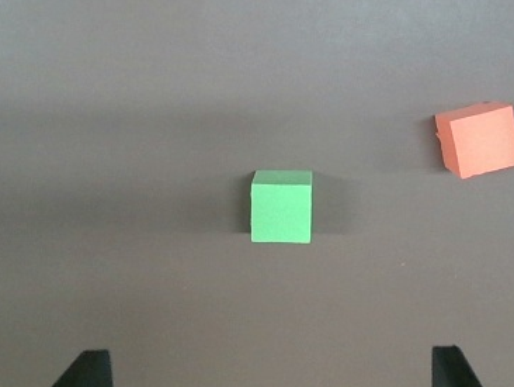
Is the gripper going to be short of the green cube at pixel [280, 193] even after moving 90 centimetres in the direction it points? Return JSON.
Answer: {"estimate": false}
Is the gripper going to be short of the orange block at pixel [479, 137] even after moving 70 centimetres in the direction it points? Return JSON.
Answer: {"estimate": false}
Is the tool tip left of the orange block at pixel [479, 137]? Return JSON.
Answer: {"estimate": true}
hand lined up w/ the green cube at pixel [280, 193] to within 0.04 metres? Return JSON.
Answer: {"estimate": true}
